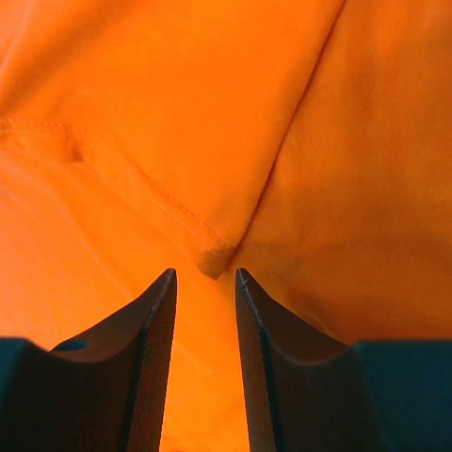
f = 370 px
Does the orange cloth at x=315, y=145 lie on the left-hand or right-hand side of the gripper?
Right
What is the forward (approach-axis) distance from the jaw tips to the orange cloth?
Approximately 1.9 centimeters
